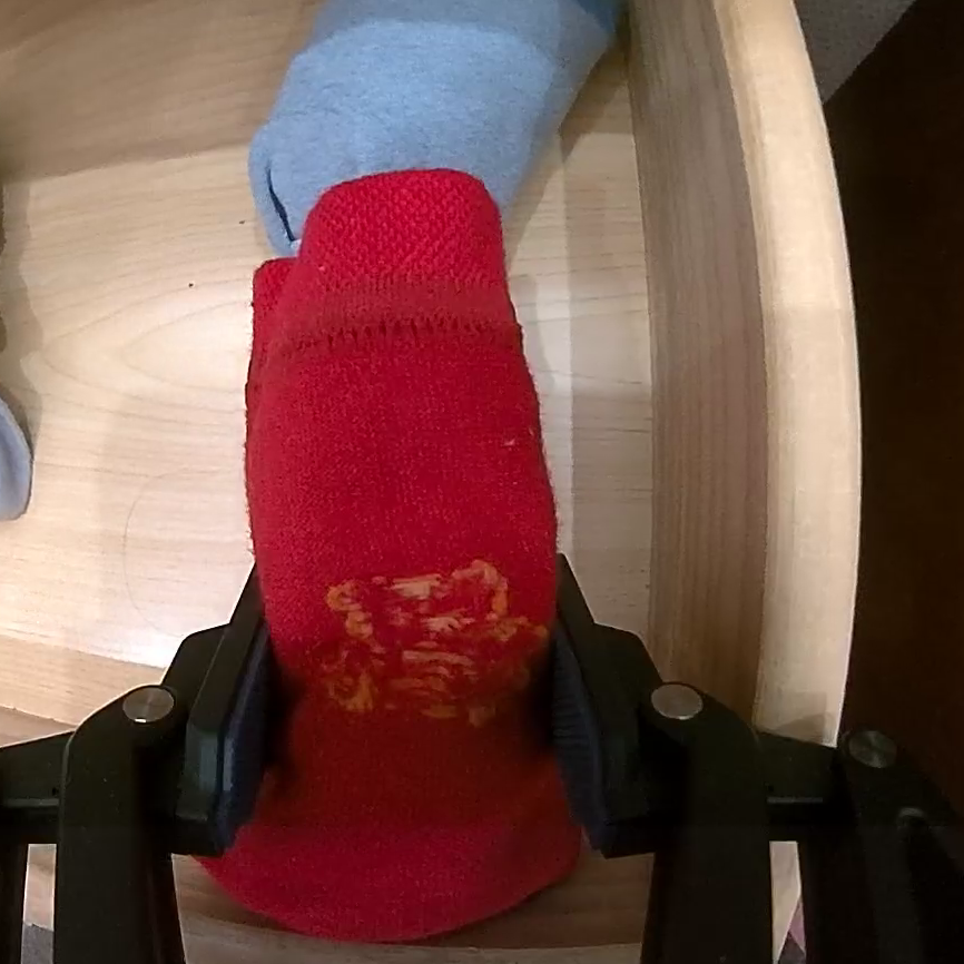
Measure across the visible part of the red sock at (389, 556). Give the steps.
Physical size ≈ 4.0 cm
Edges: (258, 566), (555, 544)
Size in the image = √((555 - 258)² + (566 - 544)²) = 298 px
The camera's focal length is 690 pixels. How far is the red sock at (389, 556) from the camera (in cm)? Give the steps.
Distance from the camera = focal length × physical size / size in the image = 690 × 4.0 / 298 = 9.3 cm
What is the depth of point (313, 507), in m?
0.087
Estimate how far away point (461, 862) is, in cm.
8.5
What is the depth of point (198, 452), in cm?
14.2
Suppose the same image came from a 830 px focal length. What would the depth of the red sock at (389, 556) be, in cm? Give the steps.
Distance from the camera = focal length × physical size / size in the image = 830 × 4.0 / 298 = 11.1 cm
